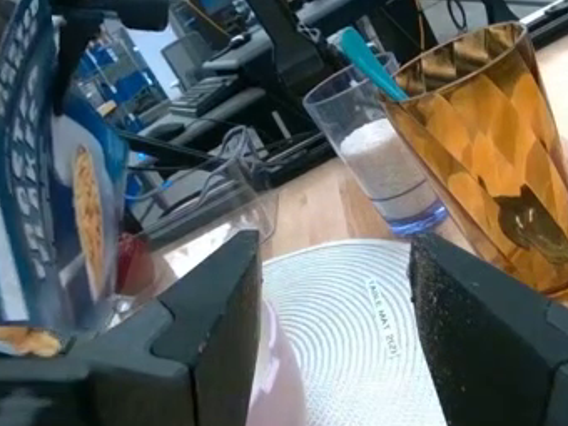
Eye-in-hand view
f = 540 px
Current distance from fingertips to the amber faceted cup? Answer in inches. Number only. -> 8.3
